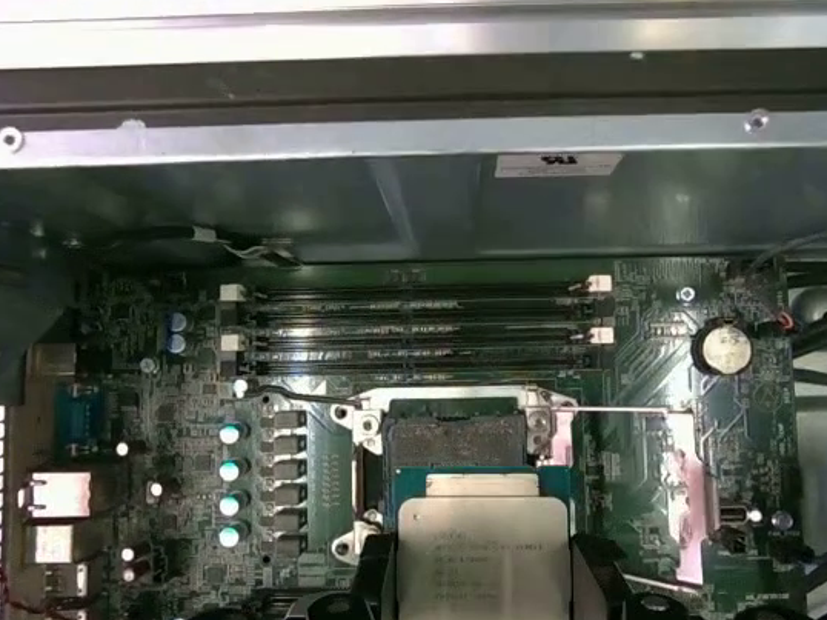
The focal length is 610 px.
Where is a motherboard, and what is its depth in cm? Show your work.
Location: (257, 414)
Edge pixels: (50, 468), (795, 444)
Apparent size = √((795 - 50)² + (468 - 444)²) = 745 px
True size ≈ 29.8 cm
Distance = focal length × true size / apparent size = 610 × 29.8 / 745 = 24.4 cm
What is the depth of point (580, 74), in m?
0.111
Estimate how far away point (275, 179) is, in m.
0.162
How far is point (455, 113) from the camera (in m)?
0.112
